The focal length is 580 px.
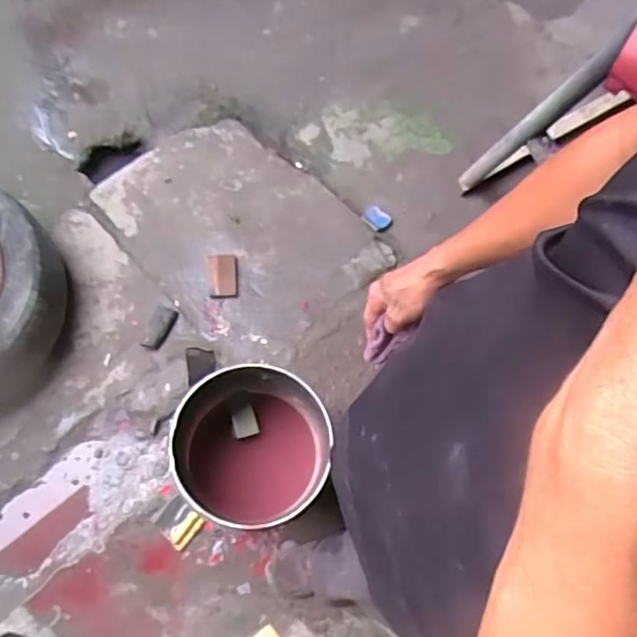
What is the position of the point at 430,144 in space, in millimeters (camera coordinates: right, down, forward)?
(308, -476, 1721)

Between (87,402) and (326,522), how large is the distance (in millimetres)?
637

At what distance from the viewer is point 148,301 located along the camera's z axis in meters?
1.45

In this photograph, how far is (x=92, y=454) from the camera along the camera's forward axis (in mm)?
1305

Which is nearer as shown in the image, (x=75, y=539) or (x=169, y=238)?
(x=75, y=539)

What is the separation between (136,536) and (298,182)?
3.223ft

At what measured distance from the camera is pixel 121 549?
1230mm

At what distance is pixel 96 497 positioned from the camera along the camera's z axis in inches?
50.34

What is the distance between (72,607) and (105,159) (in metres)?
1.21

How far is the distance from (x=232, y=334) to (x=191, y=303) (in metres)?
0.13

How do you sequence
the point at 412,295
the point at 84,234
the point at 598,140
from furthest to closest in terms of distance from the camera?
the point at 84,234 > the point at 412,295 > the point at 598,140

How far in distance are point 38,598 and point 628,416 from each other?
1377 millimetres

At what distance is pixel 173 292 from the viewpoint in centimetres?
146.3

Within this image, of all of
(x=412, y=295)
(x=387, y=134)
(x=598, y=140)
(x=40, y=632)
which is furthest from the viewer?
(x=387, y=134)

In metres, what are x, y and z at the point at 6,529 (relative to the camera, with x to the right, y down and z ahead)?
(-0.715, 0.481, 1.223)

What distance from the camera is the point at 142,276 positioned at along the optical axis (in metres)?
1.48

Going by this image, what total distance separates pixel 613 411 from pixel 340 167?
1.56 metres

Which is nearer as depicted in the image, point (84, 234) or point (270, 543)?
point (270, 543)

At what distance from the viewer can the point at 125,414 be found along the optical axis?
52.36 inches

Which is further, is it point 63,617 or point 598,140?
point 63,617

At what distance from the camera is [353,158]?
5.551 feet

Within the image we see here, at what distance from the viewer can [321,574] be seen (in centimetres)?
76.0

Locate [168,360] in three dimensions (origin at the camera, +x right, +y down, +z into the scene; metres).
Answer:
(-0.359, 0.102, 1.349)
